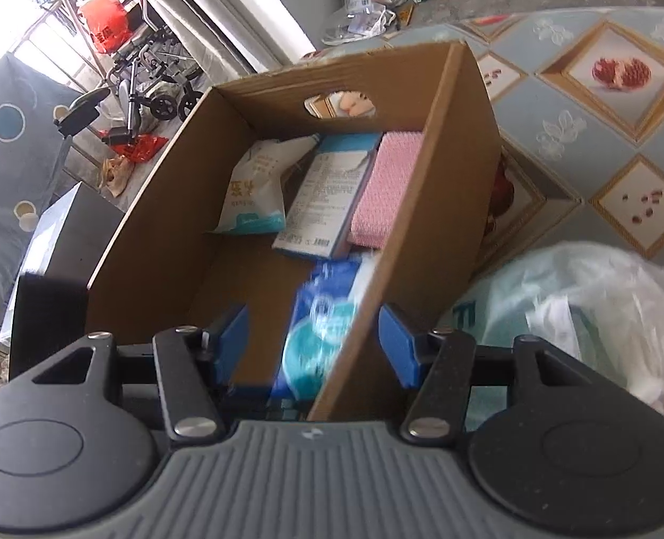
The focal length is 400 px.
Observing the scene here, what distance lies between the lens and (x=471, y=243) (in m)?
0.29

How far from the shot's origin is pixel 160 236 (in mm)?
403

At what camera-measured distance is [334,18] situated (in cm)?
162.0

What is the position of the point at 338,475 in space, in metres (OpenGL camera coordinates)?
(0.001, -0.030, -0.053)

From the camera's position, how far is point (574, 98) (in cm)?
31.8

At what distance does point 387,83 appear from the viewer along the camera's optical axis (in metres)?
0.33

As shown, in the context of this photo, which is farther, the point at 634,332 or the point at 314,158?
the point at 314,158

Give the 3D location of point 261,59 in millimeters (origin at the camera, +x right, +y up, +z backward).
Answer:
(-335, 1003, -1705)

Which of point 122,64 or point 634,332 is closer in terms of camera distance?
point 634,332

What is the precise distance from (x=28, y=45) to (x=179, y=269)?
2693 millimetres

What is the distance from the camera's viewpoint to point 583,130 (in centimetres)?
30.1

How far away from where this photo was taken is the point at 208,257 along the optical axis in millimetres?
460

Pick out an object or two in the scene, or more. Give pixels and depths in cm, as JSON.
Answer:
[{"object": "patterned tablecloth", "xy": [626, 118], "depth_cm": 27.9}, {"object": "bulging plastic bag", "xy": [588, 315], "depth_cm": 16.4}]

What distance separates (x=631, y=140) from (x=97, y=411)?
15.67 inches

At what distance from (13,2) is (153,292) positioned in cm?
283.3

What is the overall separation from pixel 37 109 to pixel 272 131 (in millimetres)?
2382

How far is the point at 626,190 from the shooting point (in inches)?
10.19

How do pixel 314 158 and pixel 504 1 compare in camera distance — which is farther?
pixel 504 1
